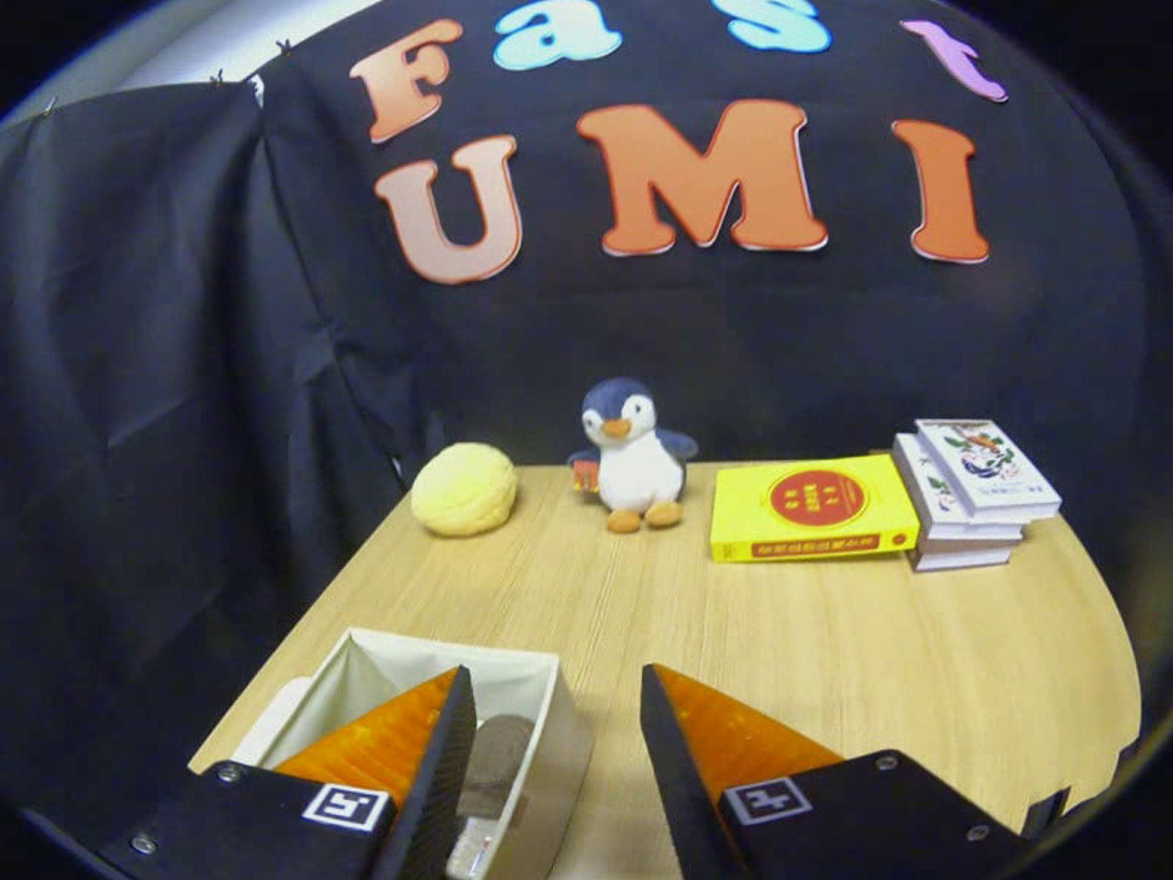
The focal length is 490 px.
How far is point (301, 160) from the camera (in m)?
0.77
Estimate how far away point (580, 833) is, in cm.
30.2
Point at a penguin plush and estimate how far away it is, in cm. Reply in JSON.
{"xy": [638, 456], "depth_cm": 66.0}
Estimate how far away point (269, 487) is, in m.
0.97
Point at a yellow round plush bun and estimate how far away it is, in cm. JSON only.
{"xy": [468, 478], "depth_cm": 69.3}
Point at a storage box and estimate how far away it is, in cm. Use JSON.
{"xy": [376, 663], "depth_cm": 38.1}
